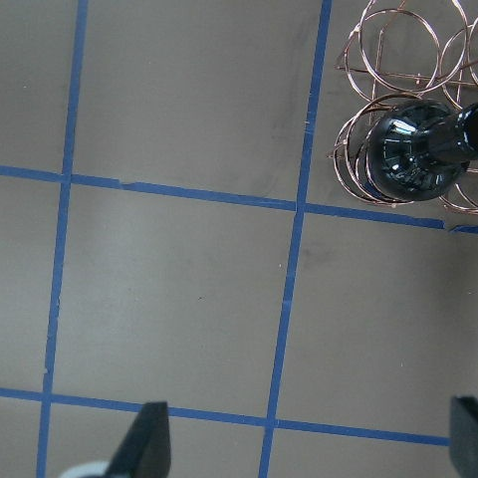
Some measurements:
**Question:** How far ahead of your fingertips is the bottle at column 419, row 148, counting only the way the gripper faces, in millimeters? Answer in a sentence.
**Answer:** The approach depth from the fingertips to the bottle at column 419, row 148 is about 141 mm.

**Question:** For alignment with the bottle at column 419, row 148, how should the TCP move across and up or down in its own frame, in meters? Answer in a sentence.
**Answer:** The alignment correction needed for the bottle at column 419, row 148 in the gripper's own frame is 0.081 m right and 0.103 m up.

